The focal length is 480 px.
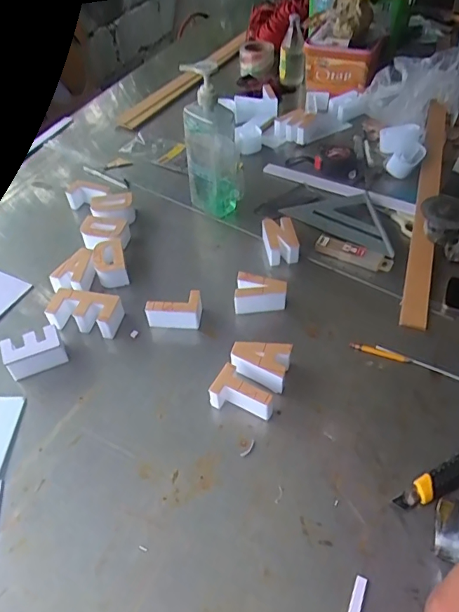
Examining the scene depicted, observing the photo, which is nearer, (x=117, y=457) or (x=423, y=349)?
(x=117, y=457)

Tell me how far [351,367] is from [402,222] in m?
0.38

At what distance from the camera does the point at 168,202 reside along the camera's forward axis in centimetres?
105.8

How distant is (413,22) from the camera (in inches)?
77.57

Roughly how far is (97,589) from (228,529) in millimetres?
160

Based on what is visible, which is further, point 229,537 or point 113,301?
point 113,301

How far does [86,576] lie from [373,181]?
0.95 metres

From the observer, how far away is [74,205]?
3.491 ft

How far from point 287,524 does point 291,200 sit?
2.258 ft

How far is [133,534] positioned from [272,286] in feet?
1.40

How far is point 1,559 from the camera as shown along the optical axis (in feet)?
1.88

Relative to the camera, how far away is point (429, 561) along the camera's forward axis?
0.55m

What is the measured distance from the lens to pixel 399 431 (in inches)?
25.79

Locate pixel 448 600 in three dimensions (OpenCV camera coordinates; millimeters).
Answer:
(82, 110, 181)

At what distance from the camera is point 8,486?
0.63 m

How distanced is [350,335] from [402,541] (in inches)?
12.59

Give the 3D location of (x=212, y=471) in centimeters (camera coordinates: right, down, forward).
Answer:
(-2.3, 21.8, 63.6)

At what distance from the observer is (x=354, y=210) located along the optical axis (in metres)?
0.99

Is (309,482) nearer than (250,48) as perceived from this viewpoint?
Yes

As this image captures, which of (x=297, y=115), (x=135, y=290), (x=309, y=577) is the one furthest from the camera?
(x=297, y=115)

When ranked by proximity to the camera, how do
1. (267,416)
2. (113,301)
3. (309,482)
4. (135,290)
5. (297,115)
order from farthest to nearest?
(297,115), (135,290), (113,301), (267,416), (309,482)

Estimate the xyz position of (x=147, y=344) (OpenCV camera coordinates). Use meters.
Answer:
(-0.137, 0.063, 0.802)

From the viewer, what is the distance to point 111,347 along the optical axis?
2.645 ft
